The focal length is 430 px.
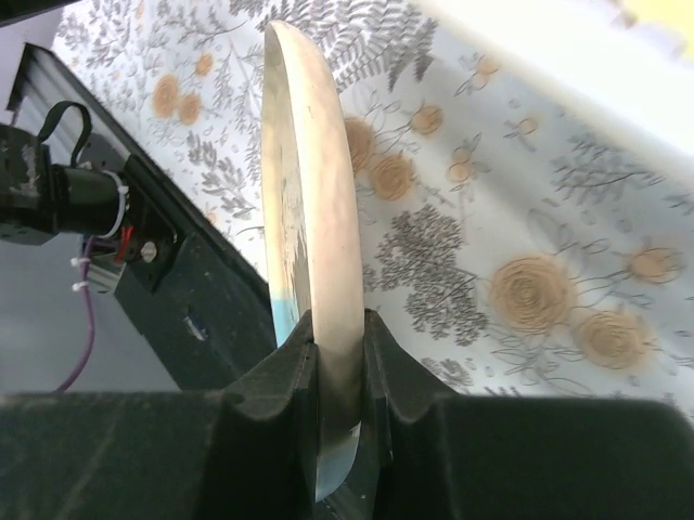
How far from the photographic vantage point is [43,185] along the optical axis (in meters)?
0.333

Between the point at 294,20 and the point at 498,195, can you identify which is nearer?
the point at 498,195

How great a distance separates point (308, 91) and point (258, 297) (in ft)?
0.752

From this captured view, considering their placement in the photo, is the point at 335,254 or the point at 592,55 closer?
the point at 335,254

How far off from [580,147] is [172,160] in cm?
32.5

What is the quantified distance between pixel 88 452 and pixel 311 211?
81 millimetres

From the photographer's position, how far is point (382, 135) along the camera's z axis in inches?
10.54

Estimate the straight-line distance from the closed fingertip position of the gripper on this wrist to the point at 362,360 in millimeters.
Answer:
36

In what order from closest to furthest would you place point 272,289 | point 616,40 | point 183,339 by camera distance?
point 616,40 → point 272,289 → point 183,339

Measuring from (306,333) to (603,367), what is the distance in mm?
160

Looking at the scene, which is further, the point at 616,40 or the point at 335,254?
the point at 616,40

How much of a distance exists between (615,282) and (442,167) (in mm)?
107

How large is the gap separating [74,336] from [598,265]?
51.4 centimetres

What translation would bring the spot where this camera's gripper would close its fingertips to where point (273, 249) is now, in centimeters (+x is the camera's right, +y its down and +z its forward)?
(-4.3, -2.8, 10.8)

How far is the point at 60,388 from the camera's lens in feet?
1.602

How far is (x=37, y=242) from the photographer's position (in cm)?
35.7

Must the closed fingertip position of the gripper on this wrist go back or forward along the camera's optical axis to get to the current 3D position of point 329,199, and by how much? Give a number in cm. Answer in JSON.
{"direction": "back", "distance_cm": 4.1}

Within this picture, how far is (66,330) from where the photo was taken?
1.593 feet

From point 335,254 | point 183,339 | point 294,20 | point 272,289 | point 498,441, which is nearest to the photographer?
point 498,441

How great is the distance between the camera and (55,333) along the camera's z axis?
19.69 inches

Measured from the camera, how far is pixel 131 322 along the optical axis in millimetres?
414

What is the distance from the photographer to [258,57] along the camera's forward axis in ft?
1.075

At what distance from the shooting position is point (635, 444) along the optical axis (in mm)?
31

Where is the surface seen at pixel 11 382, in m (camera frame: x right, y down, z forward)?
(-0.453, 0.159, 0.567)

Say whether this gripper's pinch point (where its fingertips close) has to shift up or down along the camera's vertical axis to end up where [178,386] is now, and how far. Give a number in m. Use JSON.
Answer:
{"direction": "down", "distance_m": 0.087}

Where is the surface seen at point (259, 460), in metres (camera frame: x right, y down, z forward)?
(-0.011, 0.024, 0.051)

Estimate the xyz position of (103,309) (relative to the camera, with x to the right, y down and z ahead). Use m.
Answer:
(-0.256, 0.047, 0.444)
